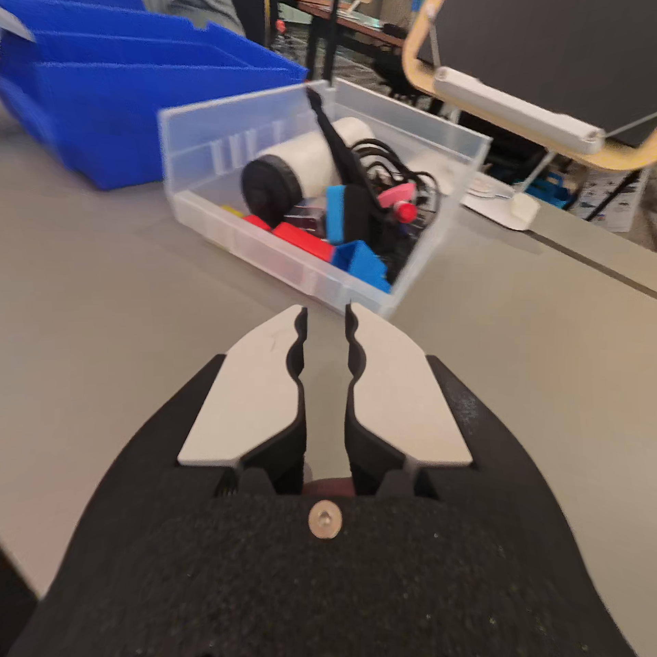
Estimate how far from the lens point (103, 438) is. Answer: 15.8 centimetres.
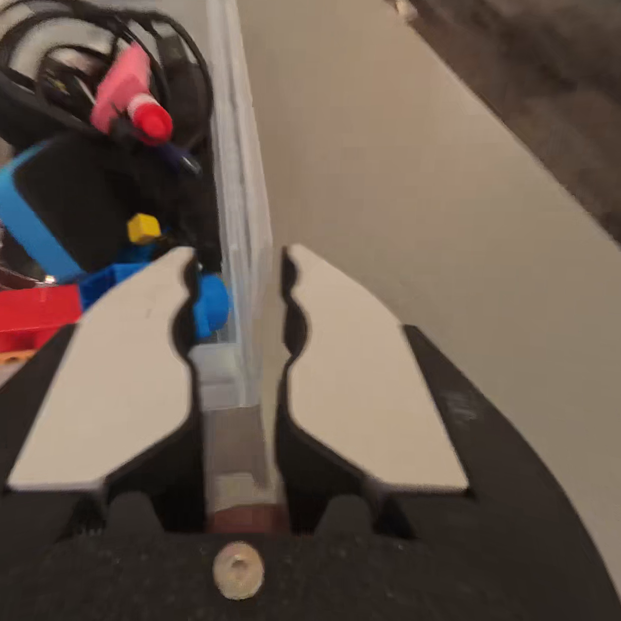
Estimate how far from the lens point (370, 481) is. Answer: 6.7 centimetres.
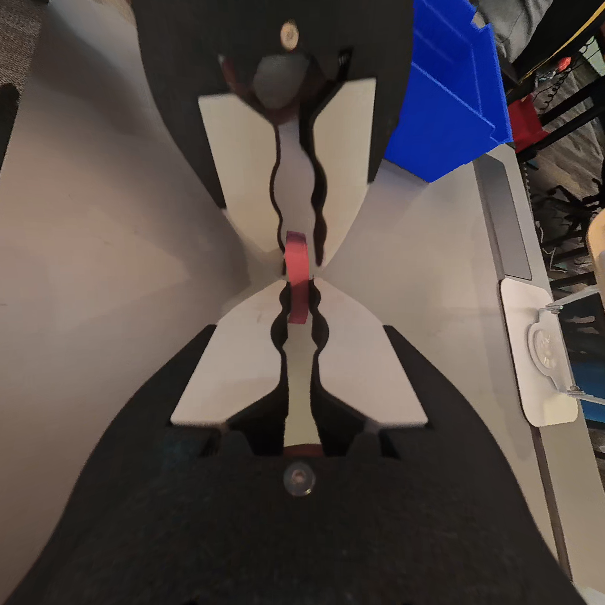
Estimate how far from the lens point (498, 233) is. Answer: 45.0 centimetres.
